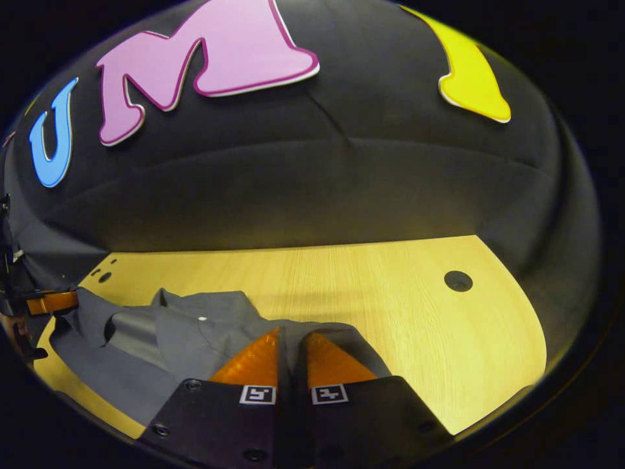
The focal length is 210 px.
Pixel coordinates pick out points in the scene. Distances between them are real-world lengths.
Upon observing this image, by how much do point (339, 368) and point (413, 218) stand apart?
0.335 metres

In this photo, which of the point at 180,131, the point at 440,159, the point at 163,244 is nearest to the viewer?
the point at 180,131

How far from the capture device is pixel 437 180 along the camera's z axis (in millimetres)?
291

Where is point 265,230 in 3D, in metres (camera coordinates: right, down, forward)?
(-0.084, -0.008, 0.373)

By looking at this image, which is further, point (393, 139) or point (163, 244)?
point (163, 244)

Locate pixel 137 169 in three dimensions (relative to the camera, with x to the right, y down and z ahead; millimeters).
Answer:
(-291, -132, 243)

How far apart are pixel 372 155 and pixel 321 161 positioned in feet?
0.240

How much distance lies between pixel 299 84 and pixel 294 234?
0.923 feet

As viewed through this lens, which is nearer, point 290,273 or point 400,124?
point 400,124

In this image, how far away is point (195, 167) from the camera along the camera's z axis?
0.863 feet

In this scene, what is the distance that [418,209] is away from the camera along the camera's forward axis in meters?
0.335

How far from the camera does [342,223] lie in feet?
1.187

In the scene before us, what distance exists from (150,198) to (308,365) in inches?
15.51

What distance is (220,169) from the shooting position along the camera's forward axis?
27.0 cm

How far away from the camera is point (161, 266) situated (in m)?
0.396

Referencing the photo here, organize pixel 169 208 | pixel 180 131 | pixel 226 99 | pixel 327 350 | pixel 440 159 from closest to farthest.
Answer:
pixel 327 350, pixel 226 99, pixel 180 131, pixel 440 159, pixel 169 208

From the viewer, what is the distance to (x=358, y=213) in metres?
0.343

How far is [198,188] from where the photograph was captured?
0.293 meters

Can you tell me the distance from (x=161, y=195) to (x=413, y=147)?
0.420 m

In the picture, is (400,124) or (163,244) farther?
(163,244)

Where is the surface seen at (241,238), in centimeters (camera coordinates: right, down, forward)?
(-13.8, 0.9, 39.0)

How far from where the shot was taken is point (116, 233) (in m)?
0.357

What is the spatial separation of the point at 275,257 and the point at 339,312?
18.1cm
